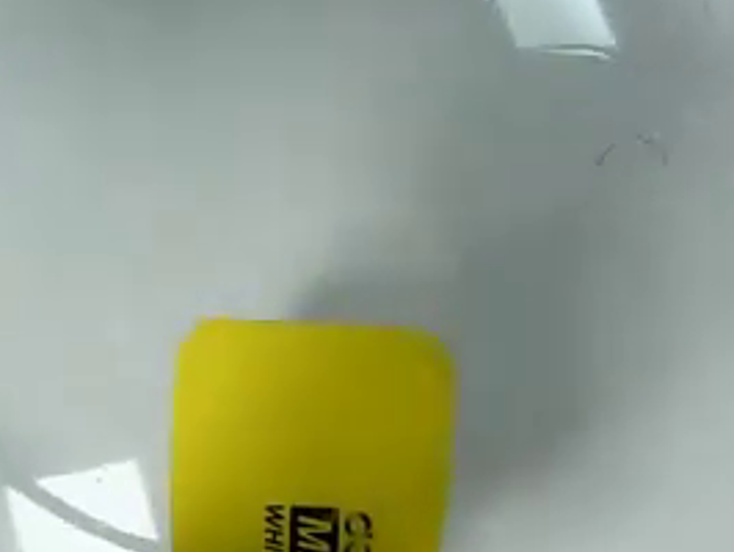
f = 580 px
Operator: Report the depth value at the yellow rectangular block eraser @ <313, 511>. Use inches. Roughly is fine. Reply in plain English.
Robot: From where the picture was taken, the yellow rectangular block eraser @ <313, 511> is about 4 inches away.
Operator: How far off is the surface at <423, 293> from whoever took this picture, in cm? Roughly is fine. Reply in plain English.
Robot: The distance from the camera to the surface at <423, 293> is 19 centimeters.
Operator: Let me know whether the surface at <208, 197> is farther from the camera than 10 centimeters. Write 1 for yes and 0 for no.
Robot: 1
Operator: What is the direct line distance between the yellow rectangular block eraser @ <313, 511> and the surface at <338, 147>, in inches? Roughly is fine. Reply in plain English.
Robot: Going straight from the yellow rectangular block eraser @ <313, 511> to the surface at <338, 147> covers 5 inches.
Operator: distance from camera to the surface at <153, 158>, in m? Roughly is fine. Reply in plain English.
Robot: The surface at <153, 158> lies at roughly 0.18 meters from the camera.
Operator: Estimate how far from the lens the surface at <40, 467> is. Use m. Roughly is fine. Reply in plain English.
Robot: Seen from the camera, the surface at <40, 467> lies at a depth of 0.16 meters.
